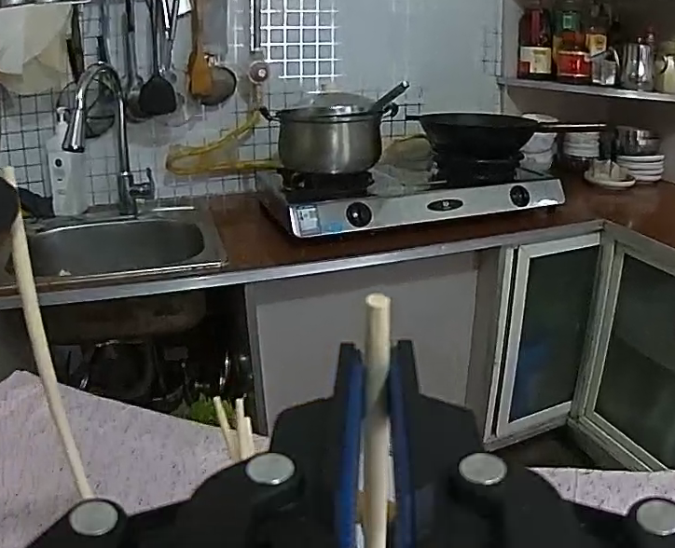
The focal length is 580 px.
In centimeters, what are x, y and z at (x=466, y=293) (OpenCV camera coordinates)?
(31.3, 4.9, 137.6)

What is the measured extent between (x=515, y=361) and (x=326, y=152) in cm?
71.9

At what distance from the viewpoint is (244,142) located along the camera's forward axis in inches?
61.86

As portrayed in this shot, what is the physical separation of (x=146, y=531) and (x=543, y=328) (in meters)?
1.482

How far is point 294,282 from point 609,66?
1181 mm

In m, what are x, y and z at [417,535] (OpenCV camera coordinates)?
(0.011, 0.037, 0.075)

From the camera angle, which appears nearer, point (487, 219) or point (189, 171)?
point (487, 219)

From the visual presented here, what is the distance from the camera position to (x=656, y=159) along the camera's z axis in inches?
66.02

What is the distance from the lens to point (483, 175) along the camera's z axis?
1.393m

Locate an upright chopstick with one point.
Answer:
[372,488]

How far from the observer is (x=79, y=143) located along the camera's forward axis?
1.120 m

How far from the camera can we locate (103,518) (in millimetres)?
72

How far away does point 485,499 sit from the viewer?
0.076m

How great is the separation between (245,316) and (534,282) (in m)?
0.708

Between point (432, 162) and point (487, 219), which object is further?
point (432, 162)

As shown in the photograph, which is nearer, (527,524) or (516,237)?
(527,524)

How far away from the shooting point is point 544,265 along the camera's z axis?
1355 mm

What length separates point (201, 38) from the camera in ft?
4.527
